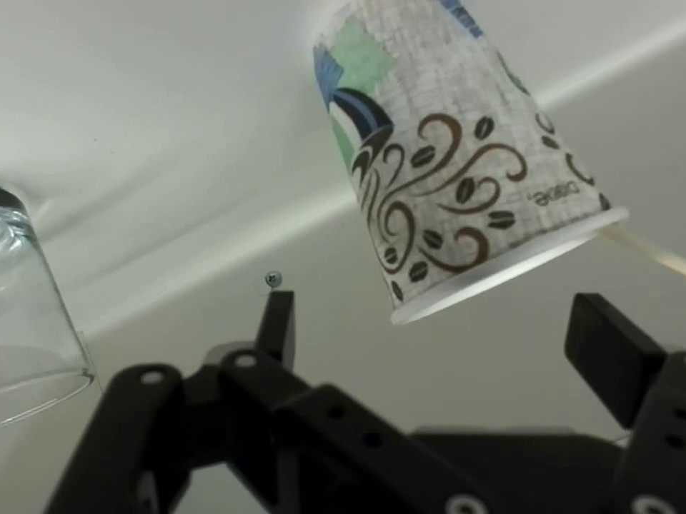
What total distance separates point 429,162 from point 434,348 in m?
0.23

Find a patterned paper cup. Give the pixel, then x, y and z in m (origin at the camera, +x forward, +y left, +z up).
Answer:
(457,164), at (0.162, -0.035, 0.029)

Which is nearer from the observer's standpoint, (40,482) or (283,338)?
(283,338)

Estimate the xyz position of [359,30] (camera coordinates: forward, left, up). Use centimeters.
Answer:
(18.6, -0.6, 8.0)

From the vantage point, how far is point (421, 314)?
0.579ft

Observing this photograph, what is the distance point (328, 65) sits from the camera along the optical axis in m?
0.20

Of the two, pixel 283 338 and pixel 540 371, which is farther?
pixel 540 371

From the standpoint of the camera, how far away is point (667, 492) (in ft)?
0.24

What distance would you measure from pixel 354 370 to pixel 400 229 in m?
0.23

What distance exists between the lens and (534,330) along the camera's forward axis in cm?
36.3

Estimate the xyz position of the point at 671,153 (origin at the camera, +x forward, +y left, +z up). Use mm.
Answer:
(358, -221, 70)

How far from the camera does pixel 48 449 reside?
1.164 feet

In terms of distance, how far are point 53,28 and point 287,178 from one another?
0.19 meters

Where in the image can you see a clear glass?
(0,308)

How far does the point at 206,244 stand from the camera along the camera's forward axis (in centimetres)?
37.4

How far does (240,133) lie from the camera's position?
10.08 inches

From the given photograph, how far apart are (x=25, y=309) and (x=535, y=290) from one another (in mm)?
306

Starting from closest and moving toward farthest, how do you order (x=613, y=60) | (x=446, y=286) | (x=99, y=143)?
(x=446, y=286) → (x=99, y=143) → (x=613, y=60)

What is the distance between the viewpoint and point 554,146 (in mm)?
168
